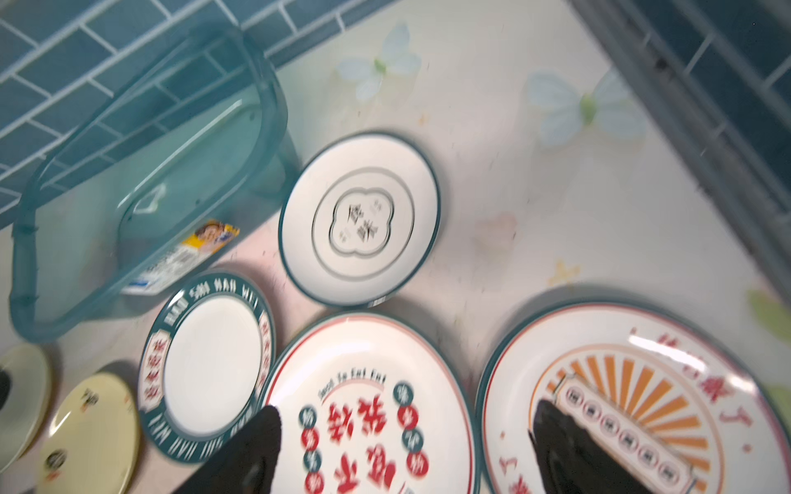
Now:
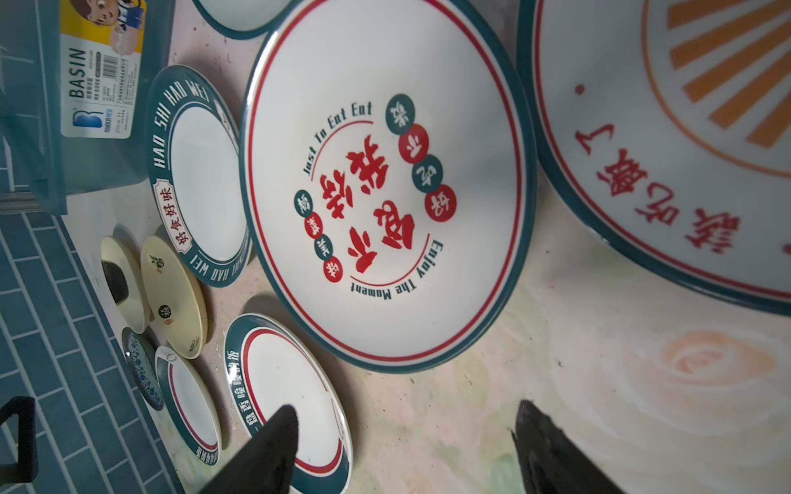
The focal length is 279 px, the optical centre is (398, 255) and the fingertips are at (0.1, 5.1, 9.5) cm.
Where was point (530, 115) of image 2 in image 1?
[479, 442]
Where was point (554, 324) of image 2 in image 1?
out of view
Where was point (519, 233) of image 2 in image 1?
out of view
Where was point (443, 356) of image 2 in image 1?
out of view
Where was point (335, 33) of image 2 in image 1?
[379, 333]
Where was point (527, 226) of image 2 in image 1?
out of view
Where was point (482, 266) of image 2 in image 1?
out of view
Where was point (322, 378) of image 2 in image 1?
out of view
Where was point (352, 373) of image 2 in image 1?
out of view
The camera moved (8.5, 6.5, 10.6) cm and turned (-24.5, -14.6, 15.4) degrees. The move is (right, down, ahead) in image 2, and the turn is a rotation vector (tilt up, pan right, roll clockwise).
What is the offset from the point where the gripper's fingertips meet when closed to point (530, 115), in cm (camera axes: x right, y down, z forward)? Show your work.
In image 1: (479, 442)
Lens distortion: small, but non-square pixels can throw off triangulation
Depth by eye ≈ 11.4 cm
Right of the camera ≈ 5.4 cm
Down from the camera ≈ -5.3 cm
From the fingertips = (right, down, depth) − fingertips = (5.4, -5.3, 11.4) − (0.1, 5.1, 9.5) = (5.3, -10.4, 1.9) cm
Between the fingers? no
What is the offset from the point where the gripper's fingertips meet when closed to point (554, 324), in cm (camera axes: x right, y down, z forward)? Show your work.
In image 1: out of view, so can't triangulate
Depth by eye ≈ 13.9 cm
Right of the camera ≈ 7.8 cm
Down from the camera ≈ 3.2 cm
From the fingertips = (right, down, depth) − fingertips = (7.8, 3.2, 13.9) − (0.1, 5.1, 9.5) = (7.7, -1.9, 4.4) cm
Between the fingers? no
